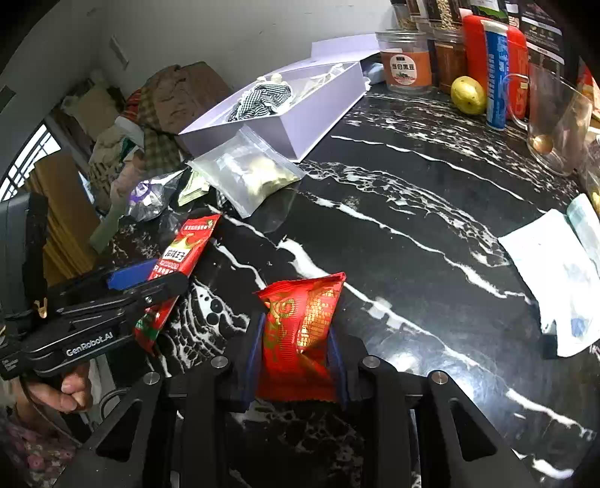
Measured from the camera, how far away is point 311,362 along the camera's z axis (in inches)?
3.65

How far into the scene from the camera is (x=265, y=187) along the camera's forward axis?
8.00 inches

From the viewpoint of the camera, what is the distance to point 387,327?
11.7 centimetres

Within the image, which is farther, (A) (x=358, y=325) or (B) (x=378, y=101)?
(B) (x=378, y=101)

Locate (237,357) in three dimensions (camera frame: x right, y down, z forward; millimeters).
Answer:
(-22, 38, 80)

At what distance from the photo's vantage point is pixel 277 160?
211 millimetres

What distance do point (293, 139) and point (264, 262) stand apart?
0.130m

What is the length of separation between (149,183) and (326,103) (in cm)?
25.1

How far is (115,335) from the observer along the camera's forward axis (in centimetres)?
9.6

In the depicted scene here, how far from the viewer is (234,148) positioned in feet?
0.674

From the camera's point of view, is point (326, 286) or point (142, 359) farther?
point (142, 359)

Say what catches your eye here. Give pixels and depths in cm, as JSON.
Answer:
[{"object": "black marble table", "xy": [413, 225], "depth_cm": 14.6}]

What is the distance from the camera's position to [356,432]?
9.0cm

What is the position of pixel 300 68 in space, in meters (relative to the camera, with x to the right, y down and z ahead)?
(0.008, -0.336, 0.313)

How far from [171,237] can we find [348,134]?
234mm

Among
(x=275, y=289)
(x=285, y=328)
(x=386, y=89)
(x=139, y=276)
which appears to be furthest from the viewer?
(x=386, y=89)

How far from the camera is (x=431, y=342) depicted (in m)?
0.103

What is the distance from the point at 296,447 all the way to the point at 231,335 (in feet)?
0.276
